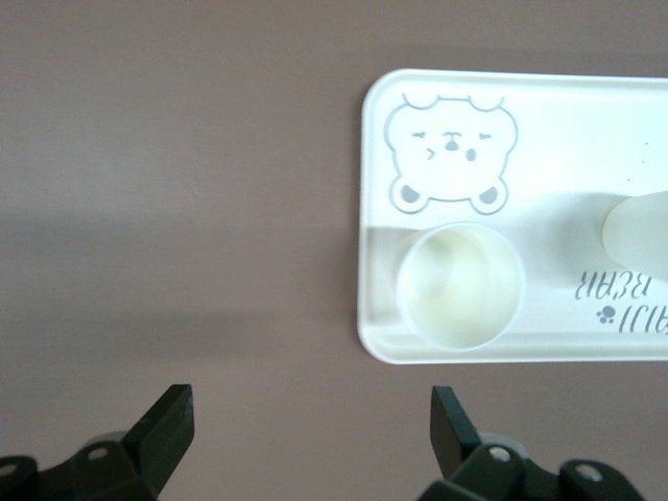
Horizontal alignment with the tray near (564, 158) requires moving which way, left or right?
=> Right.
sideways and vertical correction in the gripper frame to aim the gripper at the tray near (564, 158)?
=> 7.3 in right, then 4.9 in up.
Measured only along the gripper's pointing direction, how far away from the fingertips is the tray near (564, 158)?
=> 6.2 in.
